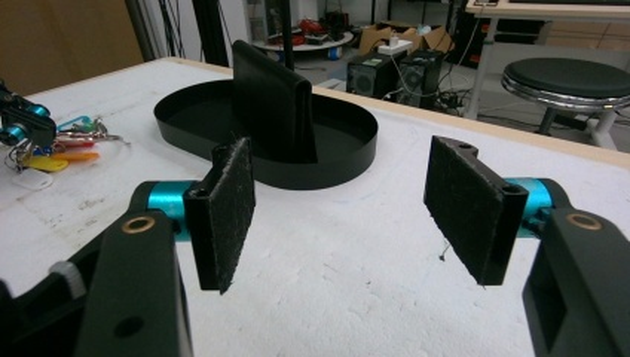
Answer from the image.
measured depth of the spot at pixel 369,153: 32 centimeters
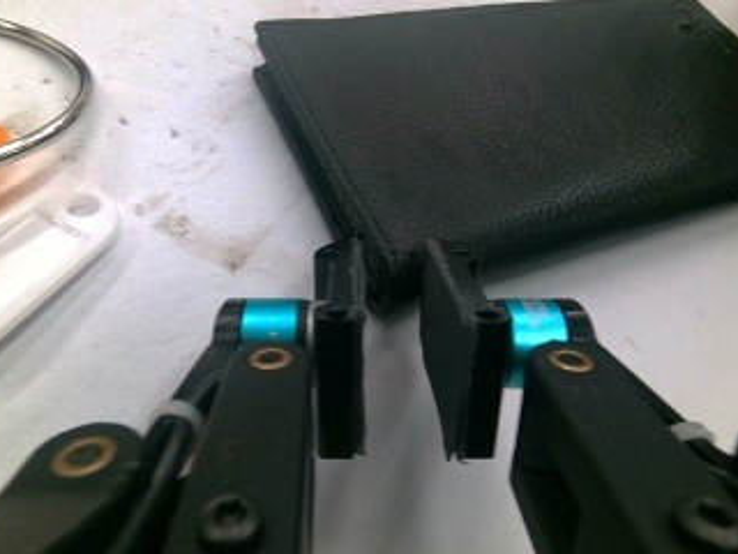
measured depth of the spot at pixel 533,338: 8 centimeters
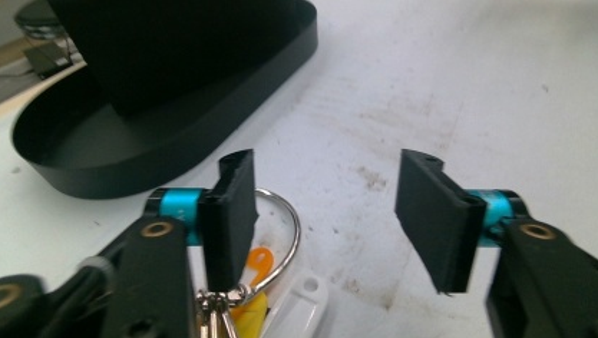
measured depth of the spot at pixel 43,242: 19 centimeters
